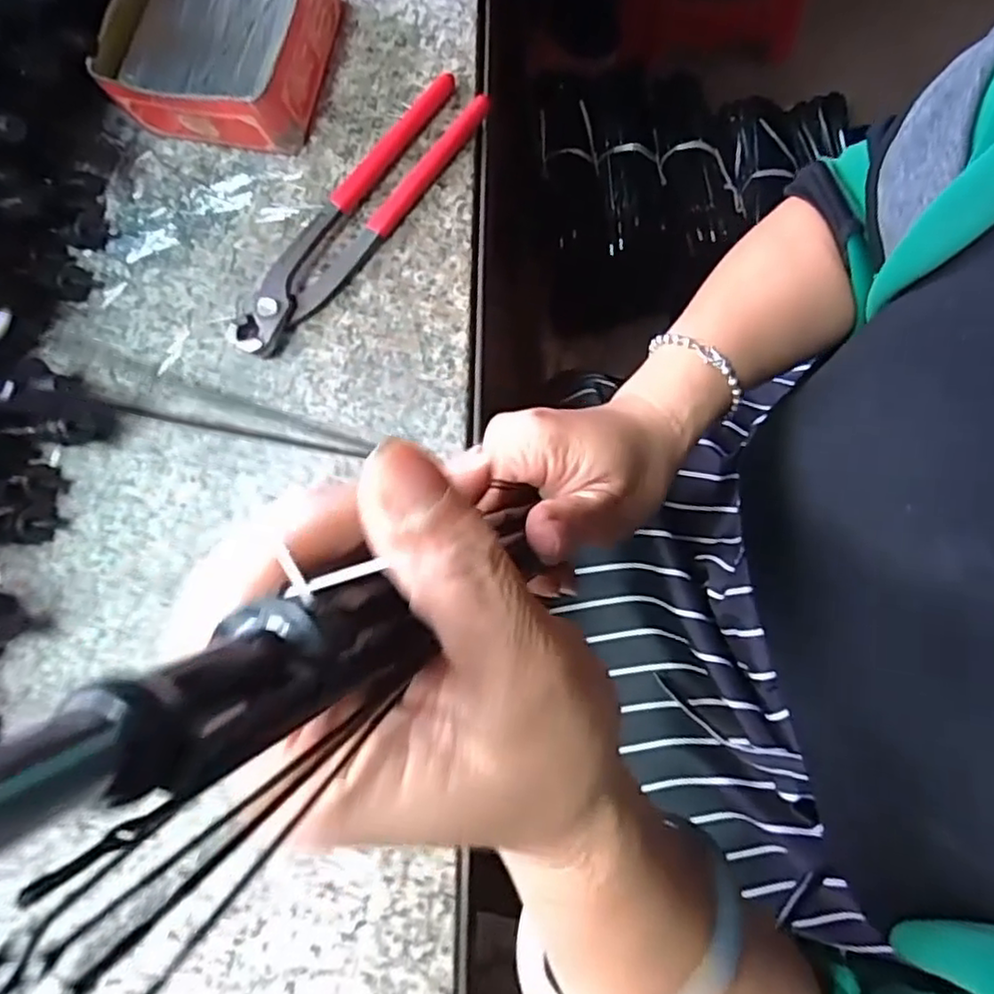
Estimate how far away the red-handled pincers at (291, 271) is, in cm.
37.5
